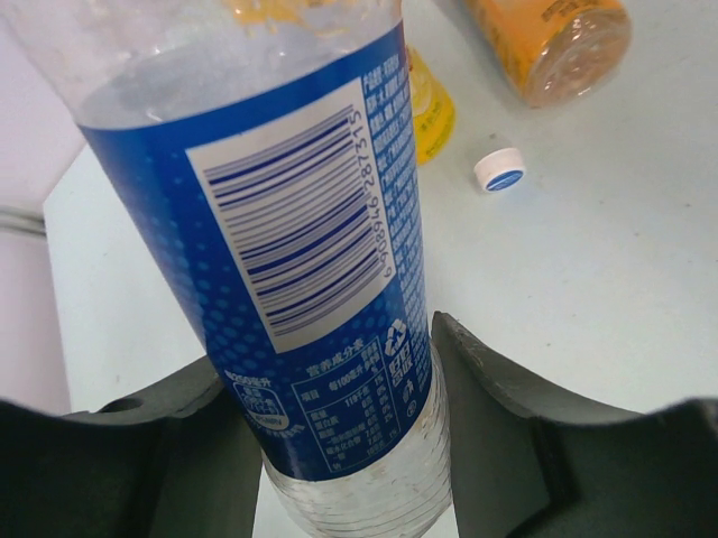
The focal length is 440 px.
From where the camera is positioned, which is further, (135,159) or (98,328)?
(98,328)

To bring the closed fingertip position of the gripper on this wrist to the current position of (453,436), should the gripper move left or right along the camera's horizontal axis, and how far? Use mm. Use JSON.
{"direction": "right", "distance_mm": 27}

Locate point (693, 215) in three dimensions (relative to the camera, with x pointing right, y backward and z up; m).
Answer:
(0.183, -0.240, 0.032)

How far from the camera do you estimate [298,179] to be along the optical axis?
0.062m

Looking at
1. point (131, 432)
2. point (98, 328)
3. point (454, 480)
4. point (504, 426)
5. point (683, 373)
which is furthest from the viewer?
point (98, 328)

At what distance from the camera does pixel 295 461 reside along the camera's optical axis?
0.093 meters

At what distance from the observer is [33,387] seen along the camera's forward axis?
0.581m

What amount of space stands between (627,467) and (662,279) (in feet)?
0.791

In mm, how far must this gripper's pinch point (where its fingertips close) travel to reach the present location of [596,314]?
177

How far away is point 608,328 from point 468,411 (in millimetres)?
190

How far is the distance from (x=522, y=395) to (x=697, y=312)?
0.699ft

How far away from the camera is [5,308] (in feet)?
2.023

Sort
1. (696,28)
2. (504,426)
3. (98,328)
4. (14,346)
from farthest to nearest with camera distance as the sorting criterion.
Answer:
1. (14,346)
2. (98,328)
3. (696,28)
4. (504,426)

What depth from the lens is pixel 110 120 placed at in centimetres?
5.7

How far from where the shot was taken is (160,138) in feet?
0.183

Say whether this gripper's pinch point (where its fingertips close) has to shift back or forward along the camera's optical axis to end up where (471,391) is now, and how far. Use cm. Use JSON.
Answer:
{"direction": "back", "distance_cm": 5.0}

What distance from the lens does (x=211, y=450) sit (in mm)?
84

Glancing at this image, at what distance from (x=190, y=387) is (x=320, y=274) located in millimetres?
39

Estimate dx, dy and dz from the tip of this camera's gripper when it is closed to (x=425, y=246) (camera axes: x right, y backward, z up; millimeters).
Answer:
(48, -175, 37)

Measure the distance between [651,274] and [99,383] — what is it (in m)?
0.569

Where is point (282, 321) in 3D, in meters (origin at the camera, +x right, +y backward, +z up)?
(-0.013, -0.072, -0.008)

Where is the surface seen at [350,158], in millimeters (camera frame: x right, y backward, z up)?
(-2, -65, 17)

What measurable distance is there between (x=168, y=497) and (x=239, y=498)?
1.56 inches

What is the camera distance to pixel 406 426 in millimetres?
99

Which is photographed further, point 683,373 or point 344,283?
point 683,373

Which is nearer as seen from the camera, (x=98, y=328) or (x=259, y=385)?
(x=259, y=385)

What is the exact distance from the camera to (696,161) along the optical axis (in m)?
0.244
